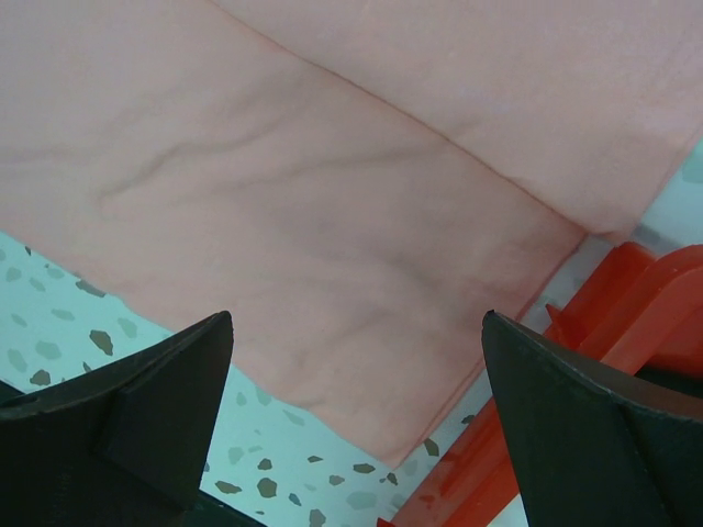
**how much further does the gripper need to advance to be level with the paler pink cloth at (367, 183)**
83 millimeters

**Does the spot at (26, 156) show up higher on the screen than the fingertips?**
yes

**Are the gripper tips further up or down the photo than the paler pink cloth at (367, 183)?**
down

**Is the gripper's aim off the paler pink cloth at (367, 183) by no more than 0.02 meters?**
yes

